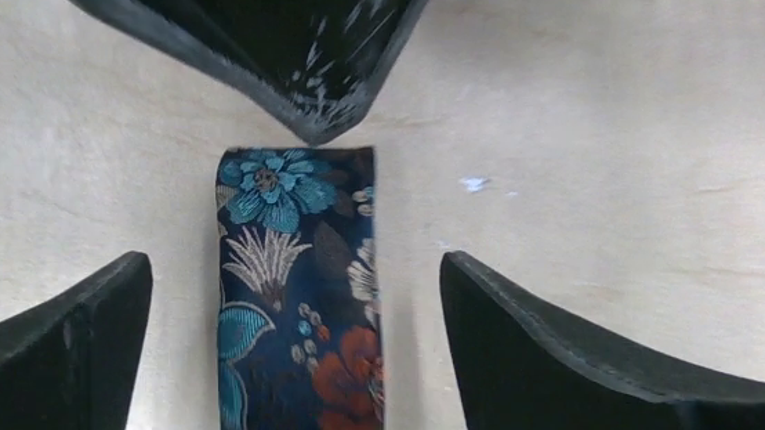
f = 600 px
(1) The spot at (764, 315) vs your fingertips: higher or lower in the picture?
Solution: lower
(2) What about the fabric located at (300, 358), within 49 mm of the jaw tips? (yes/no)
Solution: yes
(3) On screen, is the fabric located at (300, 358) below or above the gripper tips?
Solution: below
